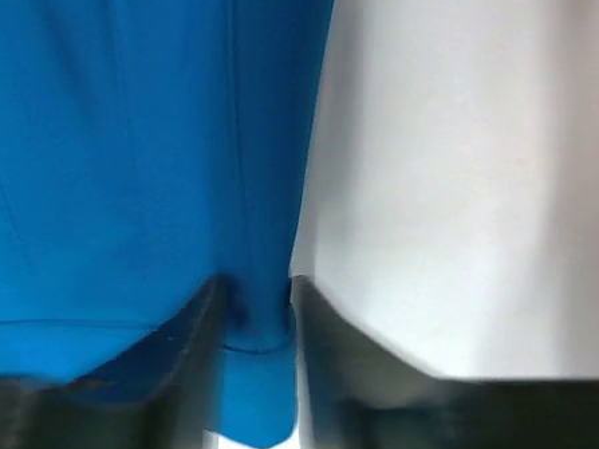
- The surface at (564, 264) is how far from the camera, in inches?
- about 6.3 in
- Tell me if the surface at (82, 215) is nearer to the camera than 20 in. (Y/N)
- Y
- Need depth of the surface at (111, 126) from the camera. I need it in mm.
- about 147 mm
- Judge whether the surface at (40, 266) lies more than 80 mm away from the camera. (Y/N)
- Y
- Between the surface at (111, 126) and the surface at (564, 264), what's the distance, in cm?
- about 13.9 cm
